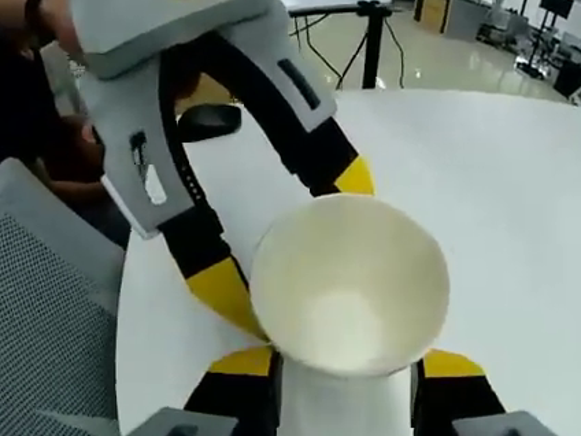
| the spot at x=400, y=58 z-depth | 249.5 cm |
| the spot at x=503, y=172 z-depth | 30.3 cm |
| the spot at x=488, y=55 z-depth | 286.5 cm |
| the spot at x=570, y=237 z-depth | 22.5 cm |
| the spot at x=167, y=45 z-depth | 8.7 cm |
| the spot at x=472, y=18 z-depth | 291.6 cm |
